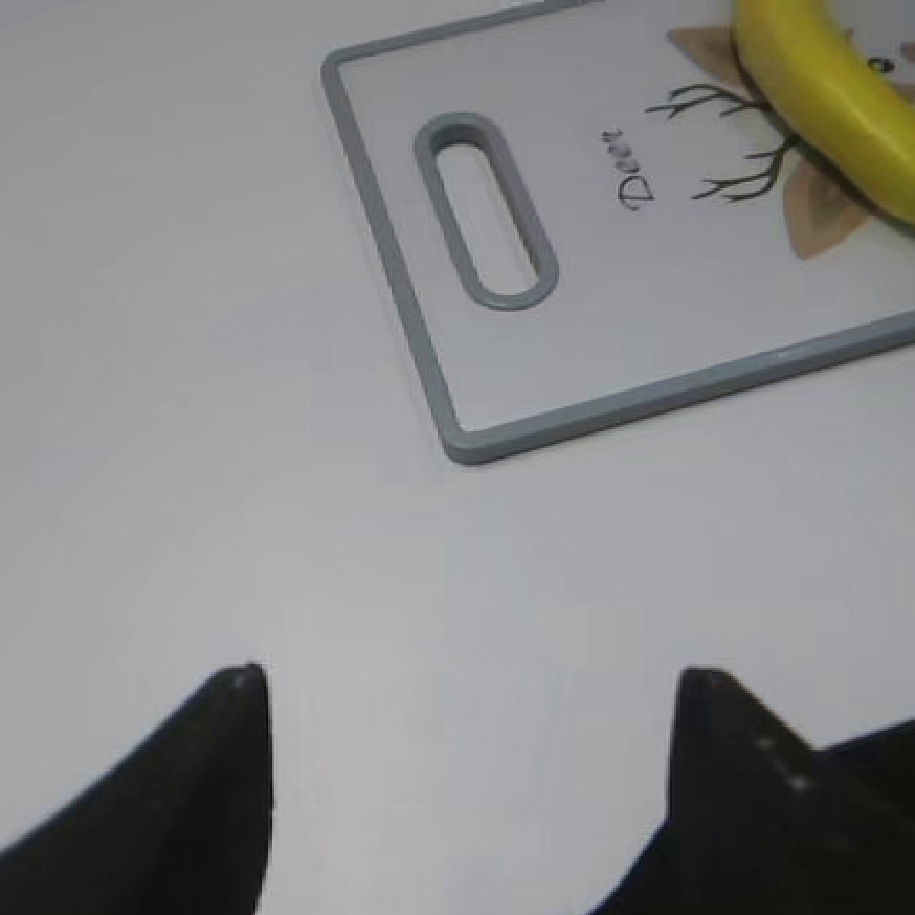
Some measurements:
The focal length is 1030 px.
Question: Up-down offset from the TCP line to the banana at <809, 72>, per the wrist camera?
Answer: up by 2.8 inches

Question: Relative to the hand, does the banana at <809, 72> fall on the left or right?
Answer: right

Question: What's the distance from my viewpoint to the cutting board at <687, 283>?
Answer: 16.1 inches

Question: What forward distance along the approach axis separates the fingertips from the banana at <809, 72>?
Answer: 13.6 inches

